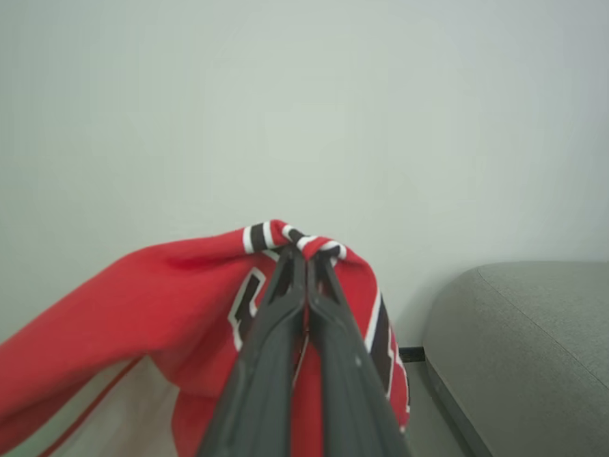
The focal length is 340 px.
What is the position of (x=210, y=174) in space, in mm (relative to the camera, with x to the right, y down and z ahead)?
(-150, -88, 533)

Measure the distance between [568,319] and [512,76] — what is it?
40.5 centimetres

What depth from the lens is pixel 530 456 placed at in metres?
0.45

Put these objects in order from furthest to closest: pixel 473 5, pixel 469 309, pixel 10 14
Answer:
pixel 469 309 → pixel 473 5 → pixel 10 14

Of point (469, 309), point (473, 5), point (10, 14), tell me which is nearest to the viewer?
point (10, 14)

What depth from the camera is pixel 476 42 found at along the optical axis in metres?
0.52

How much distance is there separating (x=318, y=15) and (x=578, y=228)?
0.72m

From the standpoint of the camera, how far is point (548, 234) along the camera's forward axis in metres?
0.72

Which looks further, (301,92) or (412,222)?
(412,222)

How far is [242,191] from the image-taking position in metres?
0.56

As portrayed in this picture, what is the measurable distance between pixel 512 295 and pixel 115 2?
739mm

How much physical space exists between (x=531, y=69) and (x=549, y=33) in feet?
0.19

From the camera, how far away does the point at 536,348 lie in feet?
1.56

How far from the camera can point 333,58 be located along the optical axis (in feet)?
1.62

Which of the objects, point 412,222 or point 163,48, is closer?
point 163,48

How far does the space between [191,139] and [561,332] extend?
2.063ft

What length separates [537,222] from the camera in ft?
2.29

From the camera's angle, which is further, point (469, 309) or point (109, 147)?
point (469, 309)

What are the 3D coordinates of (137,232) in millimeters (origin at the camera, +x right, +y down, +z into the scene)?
(-280, 7, 550)

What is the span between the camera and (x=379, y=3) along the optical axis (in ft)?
1.54

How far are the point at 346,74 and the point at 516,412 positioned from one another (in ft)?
1.89

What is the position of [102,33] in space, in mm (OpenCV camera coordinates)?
(-265, -257, 427)

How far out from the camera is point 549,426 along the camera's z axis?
428mm
